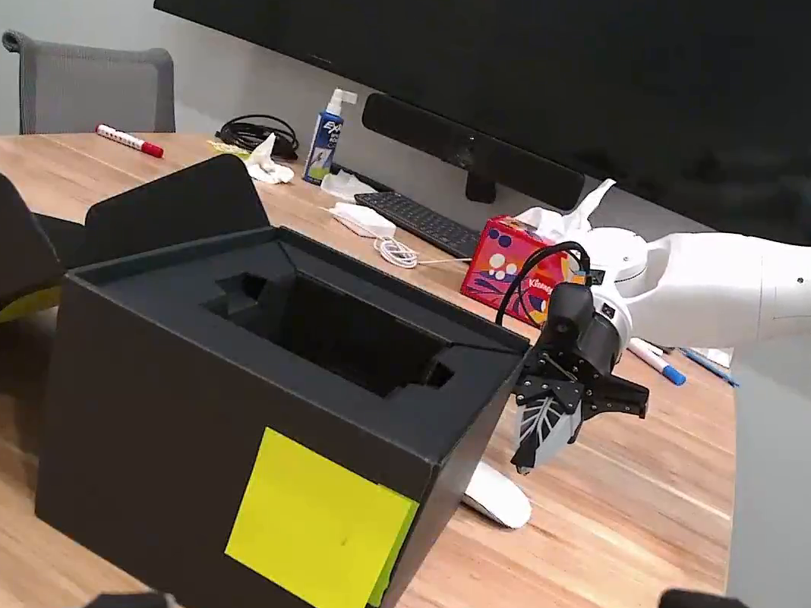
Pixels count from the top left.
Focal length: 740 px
Find the true width of the yellow-green sticky note. I need it in cm. No need to be exact. Answer in a sentence.
Answer: My estimate is 8 centimeters.
